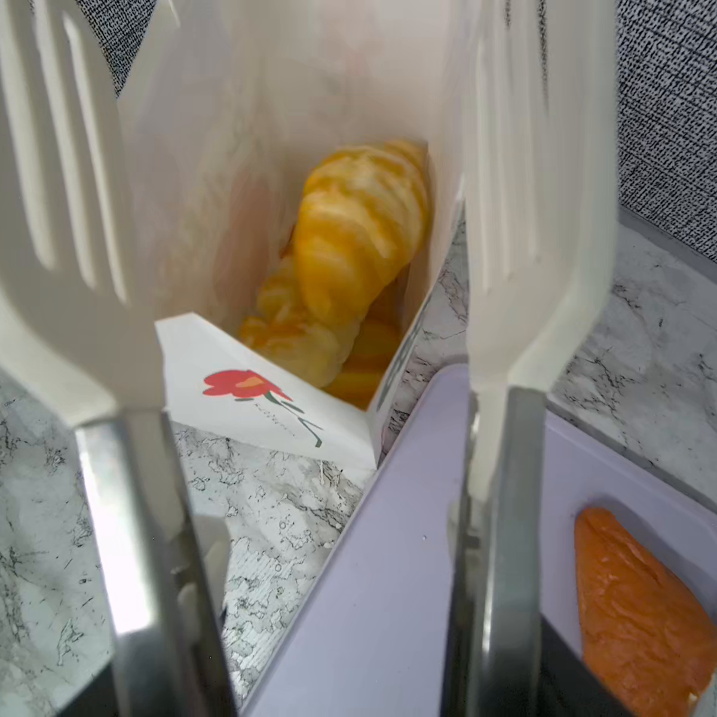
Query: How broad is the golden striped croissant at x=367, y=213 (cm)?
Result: 7.3cm
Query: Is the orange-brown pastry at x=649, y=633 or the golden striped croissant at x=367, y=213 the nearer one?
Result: the golden striped croissant
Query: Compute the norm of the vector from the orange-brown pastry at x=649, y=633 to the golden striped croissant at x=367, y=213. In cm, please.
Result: 31.7cm
